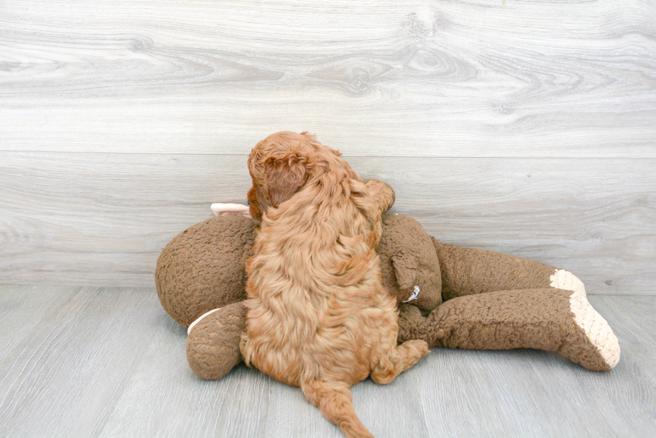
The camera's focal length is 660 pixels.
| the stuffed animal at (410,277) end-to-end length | 58.0 centimeters |
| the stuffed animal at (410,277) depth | 81.2 centimeters |
